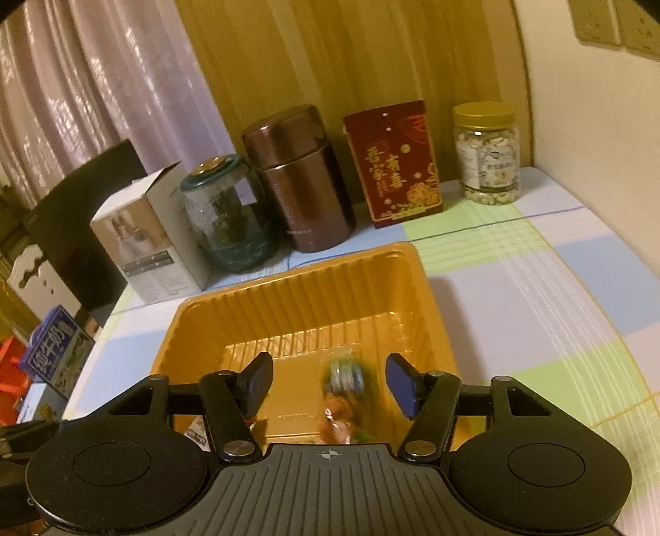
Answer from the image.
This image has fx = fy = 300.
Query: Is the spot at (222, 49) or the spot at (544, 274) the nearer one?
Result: spot at (544, 274)
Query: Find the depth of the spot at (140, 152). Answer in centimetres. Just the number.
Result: 118.2
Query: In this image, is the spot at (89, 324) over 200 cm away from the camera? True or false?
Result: False.
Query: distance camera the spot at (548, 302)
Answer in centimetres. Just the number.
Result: 25.6
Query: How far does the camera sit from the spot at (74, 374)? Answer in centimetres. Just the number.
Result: 63.1
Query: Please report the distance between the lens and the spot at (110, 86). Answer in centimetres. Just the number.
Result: 92.2
